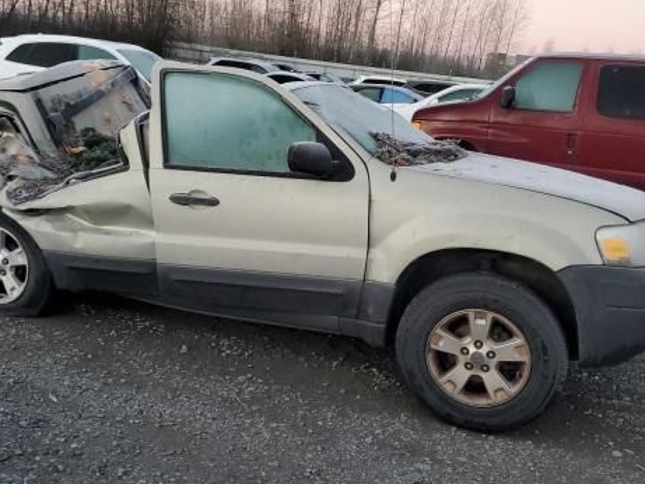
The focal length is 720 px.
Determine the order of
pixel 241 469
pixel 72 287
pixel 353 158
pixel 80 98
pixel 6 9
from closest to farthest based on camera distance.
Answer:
pixel 241 469, pixel 353 158, pixel 72 287, pixel 80 98, pixel 6 9

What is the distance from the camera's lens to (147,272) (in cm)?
399

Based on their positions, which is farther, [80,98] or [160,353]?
[80,98]

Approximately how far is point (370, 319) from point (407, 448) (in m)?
0.67

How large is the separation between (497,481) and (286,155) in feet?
6.02

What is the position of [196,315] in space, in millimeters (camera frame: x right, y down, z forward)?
(-830, 483, 4692)

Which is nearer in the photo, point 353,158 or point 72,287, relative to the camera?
point 353,158

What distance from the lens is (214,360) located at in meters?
4.06

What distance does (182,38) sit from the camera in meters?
39.7

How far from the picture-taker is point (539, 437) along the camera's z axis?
11.4 ft

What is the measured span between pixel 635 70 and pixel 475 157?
4215mm

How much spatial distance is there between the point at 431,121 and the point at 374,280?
527cm

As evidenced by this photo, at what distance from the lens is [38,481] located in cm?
282

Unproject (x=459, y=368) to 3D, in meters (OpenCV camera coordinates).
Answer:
(0.65, 0.60, 3.44)

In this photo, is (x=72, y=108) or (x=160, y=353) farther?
(x=72, y=108)

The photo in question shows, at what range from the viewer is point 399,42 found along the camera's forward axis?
175 inches

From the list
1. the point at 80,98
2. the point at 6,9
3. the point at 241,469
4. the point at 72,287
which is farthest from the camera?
the point at 6,9

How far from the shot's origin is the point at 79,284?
4.22 meters

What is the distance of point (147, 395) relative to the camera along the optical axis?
3.61 m

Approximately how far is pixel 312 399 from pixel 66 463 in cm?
126

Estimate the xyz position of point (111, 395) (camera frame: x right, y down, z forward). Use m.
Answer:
(-1.07, 0.77, 3.58)

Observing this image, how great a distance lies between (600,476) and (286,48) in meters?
42.1

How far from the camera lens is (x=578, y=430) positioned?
3576 millimetres
